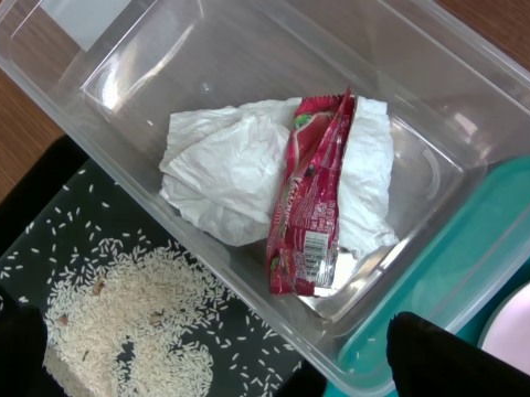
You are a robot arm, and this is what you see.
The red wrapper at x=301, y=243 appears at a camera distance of 0.239 m.
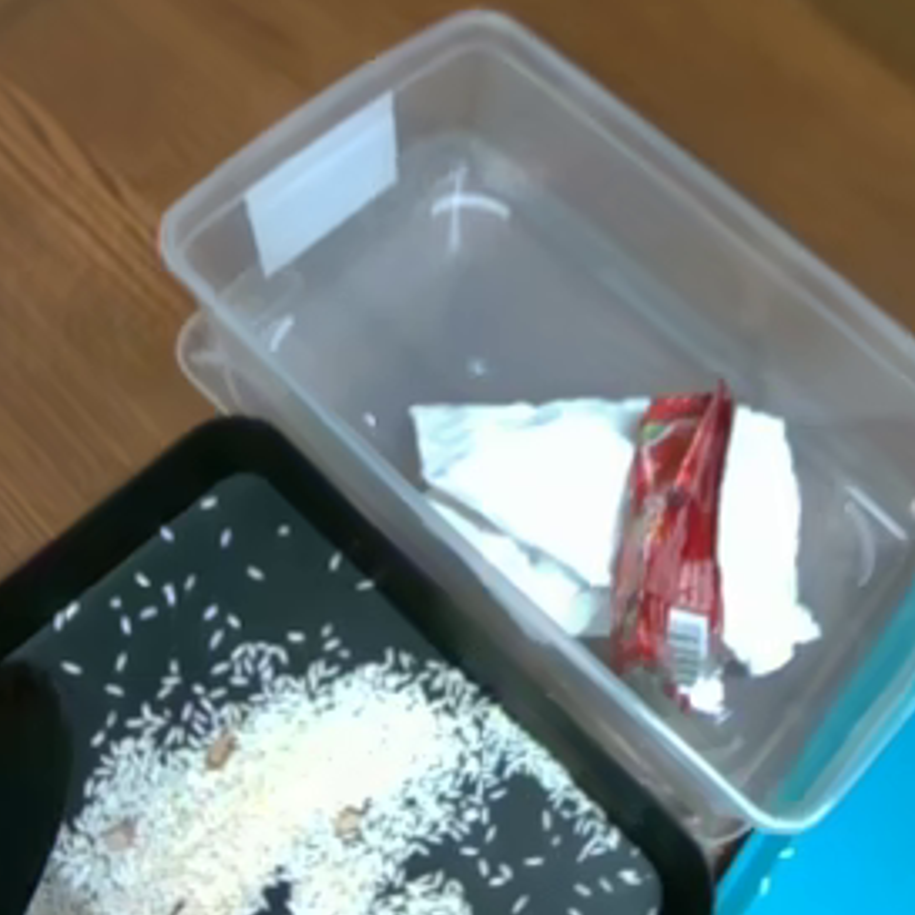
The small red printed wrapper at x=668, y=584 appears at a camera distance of 0.425 m.
